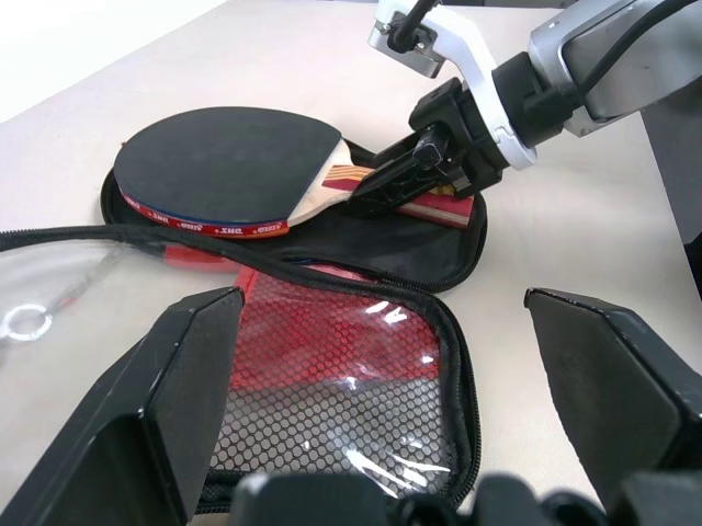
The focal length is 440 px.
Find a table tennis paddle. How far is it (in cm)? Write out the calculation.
Location: (224, 166)
Edges: (114, 173), (368, 173)
Span in the image = 368 - 114 = 254 px
Physical span ≈ 16.5 cm
Distance from the camera = focal length · physical span / span in the image = 440 · 16.5 / 254 = 28.6 cm
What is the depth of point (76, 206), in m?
0.31
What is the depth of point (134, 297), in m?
0.24
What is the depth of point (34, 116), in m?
0.43
